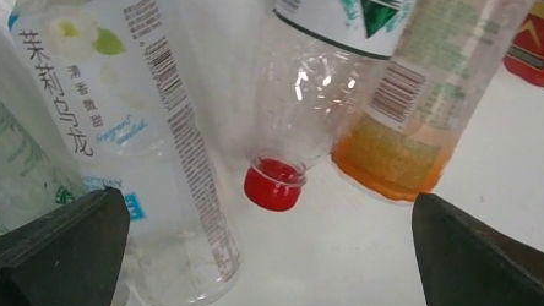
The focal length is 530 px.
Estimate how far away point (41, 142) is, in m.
0.28
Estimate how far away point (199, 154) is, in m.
0.26
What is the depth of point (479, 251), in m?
0.10
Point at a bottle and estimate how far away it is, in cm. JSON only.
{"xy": [91, 31], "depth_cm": 20.8}
